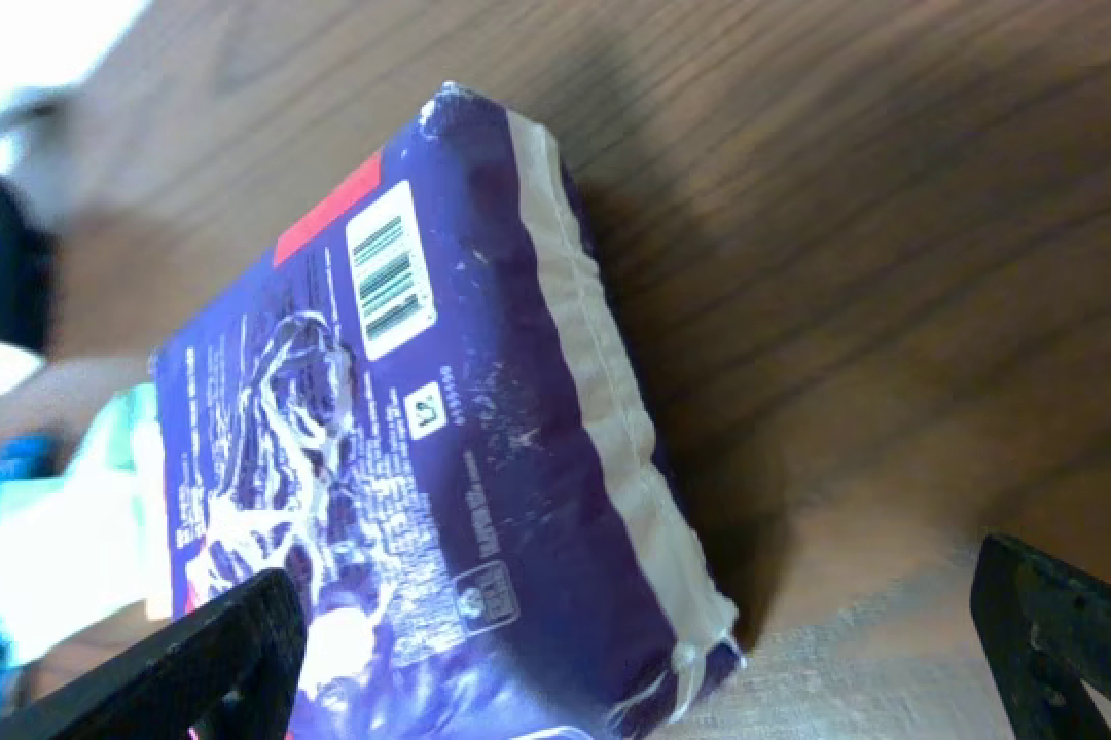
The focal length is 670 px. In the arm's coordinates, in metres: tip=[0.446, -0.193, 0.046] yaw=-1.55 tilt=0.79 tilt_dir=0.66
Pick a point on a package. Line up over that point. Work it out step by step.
Package: at (410, 432)
Going straight down, the gripper lands at: (682, 593)
Gap right in the image ≈ -0.041 m
Gap up in the image ≈ 0.026 m
Image right, in the arm's axes = (cos(yaw), sin(yaw)) = (cos(-1.55), sin(-1.55)) = (0.021, -1.000)
Image up, in the arm's axes = (-sin(yaw), cos(yaw)) = (1.000, 0.021)
Move = gap right × image right + gap up × image up = -0.041 × (0.021, -1.000) + 0.026 × (1.000, 0.021) = (0.025, 0.042) m
Goal = tip + move = (0.446, -0.193) + (0.025, 0.042) = (0.471, -0.151) m
Length of the move = √(0.025² + 0.042²) = 0.049 m
Already lined up (within 0.02 m)? 0.049 ≥ 0.02, so no
